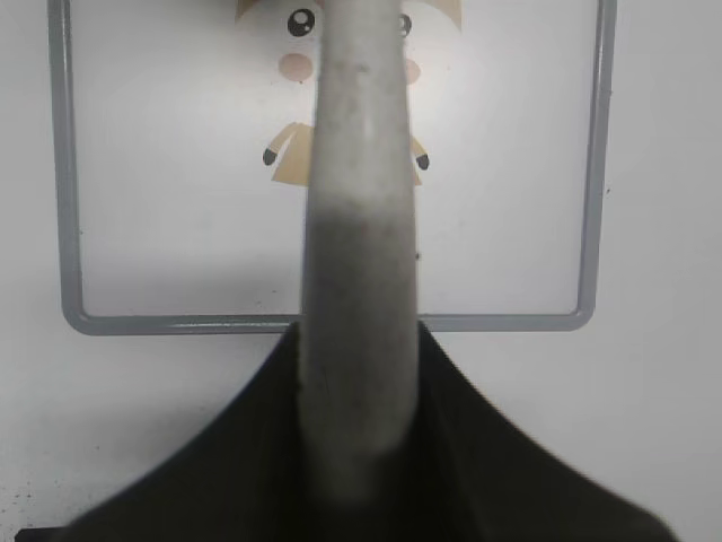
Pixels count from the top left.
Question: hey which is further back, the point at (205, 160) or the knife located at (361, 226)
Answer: point at (205, 160)

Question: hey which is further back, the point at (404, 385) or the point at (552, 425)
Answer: point at (552, 425)

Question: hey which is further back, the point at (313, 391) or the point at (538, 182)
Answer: point at (538, 182)

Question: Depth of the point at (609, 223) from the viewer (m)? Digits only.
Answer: 0.238

